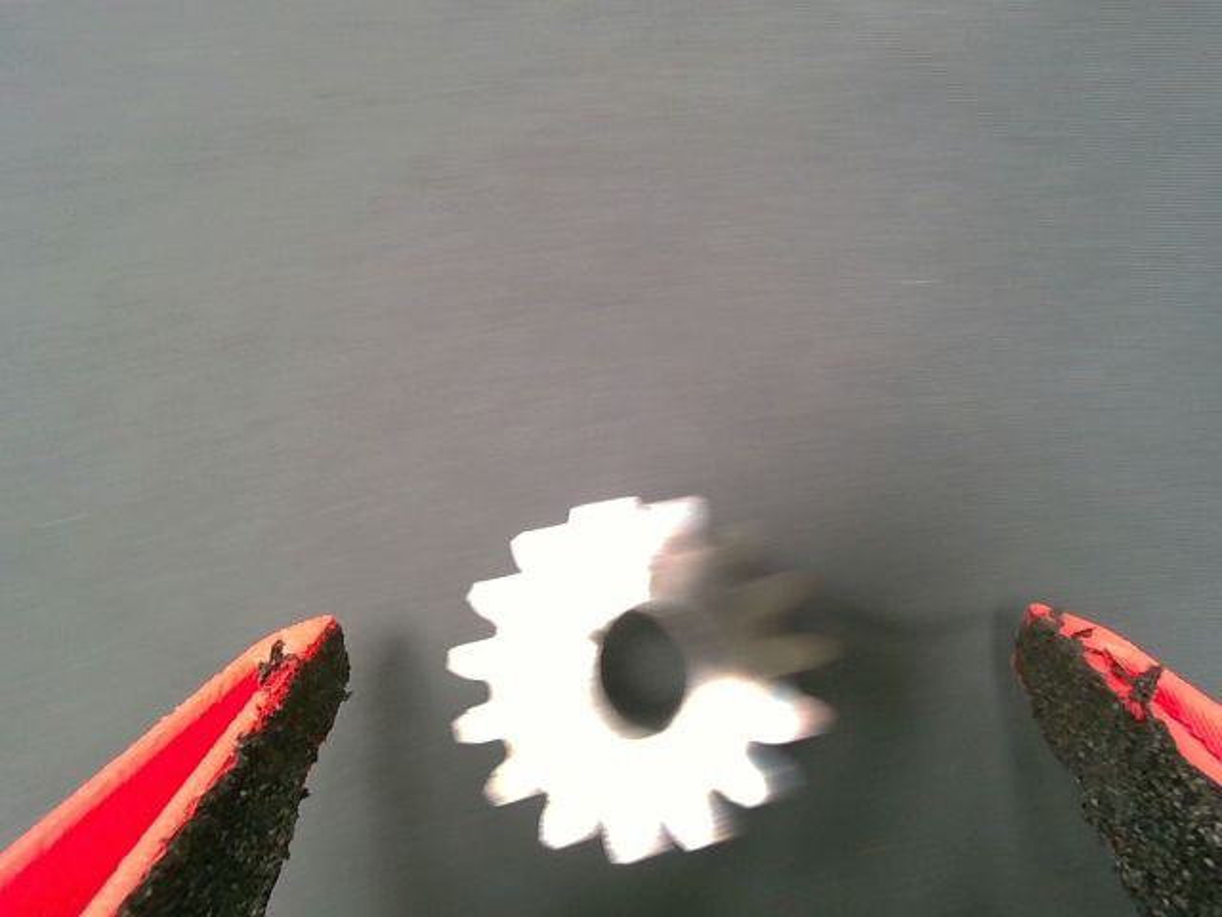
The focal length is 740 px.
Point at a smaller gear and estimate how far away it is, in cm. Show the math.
Pixel: (631, 663)
Endpoints: (507, 577), (774, 794)
Size in the image = √((774 - 507)² + (794 - 577)²) = 344 px
True size ≈ 4.9 cm
Depth = focal length · true size / size in the image = 740 · 4.9 / 344 = 10.5 cm
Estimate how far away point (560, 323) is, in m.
0.121
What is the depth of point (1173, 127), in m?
0.119
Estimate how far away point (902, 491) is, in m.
0.112
